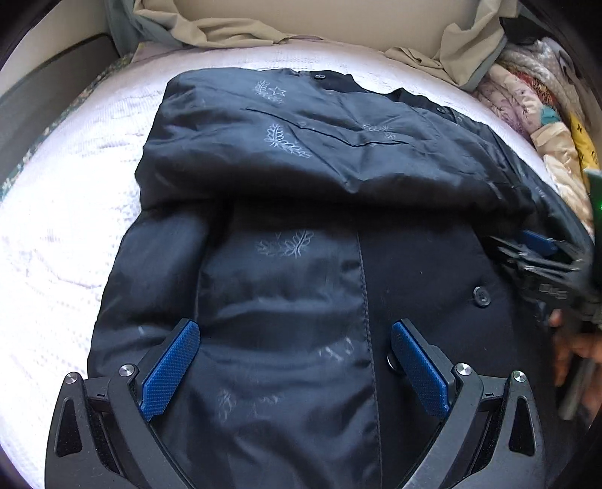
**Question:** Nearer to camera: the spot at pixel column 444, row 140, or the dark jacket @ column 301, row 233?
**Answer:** The dark jacket @ column 301, row 233

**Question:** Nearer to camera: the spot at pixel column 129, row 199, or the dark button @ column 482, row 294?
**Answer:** The dark button @ column 482, row 294

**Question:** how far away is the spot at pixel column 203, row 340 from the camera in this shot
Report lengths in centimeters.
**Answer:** 10.1cm

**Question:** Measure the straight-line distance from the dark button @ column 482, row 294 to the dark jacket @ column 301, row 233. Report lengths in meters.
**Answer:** 0.126m

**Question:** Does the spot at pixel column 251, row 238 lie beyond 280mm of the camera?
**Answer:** No

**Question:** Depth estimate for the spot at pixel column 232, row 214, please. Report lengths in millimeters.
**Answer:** 134mm

